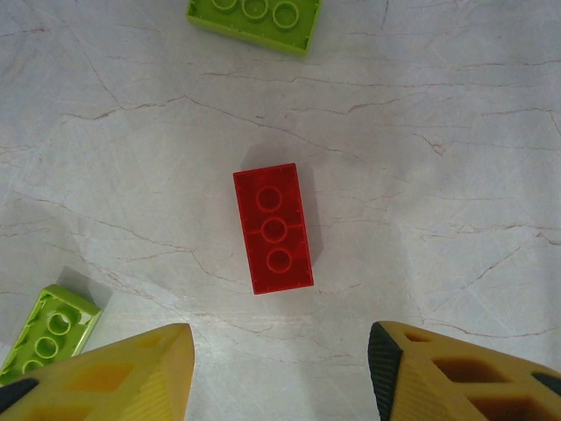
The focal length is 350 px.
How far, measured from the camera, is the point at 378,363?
0.287 ft

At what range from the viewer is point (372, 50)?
7.31 inches

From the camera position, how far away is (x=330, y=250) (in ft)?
0.653

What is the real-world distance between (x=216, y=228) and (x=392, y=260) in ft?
0.341

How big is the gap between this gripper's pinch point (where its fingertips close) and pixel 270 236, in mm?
88

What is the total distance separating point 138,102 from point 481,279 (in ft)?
0.727

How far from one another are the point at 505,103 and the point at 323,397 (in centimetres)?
20.1

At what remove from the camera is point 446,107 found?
7.48 inches

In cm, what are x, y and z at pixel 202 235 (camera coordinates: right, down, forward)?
(-4.3, 1.4, 19.7)

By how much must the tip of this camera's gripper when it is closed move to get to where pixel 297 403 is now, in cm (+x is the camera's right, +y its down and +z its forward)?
(1.2, 8.3, 11.8)

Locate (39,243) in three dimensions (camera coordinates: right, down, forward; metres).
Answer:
(-0.137, 0.018, 0.197)

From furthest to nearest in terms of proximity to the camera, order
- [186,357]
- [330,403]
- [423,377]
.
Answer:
[330,403] → [186,357] → [423,377]

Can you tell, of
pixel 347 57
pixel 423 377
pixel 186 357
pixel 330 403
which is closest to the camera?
pixel 423 377

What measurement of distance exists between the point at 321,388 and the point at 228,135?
0.161 meters

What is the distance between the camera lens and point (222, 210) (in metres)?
0.196

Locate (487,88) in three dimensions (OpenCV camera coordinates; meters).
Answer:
(0.117, -0.068, 0.189)

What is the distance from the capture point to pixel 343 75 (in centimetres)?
18.7

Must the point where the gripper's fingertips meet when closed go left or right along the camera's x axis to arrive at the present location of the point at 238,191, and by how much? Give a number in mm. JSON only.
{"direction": "left", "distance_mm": 20}

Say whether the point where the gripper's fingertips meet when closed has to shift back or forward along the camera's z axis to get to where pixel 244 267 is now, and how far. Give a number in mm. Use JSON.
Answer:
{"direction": "forward", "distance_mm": 107}

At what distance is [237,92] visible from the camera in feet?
0.616

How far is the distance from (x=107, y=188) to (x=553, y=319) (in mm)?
275

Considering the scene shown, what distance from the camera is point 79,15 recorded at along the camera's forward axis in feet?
0.597

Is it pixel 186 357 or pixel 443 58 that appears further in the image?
pixel 443 58

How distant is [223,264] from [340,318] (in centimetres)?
7.6

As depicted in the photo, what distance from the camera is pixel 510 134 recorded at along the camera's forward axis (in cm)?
19.2

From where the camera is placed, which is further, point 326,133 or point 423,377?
point 326,133

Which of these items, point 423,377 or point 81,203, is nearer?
point 423,377
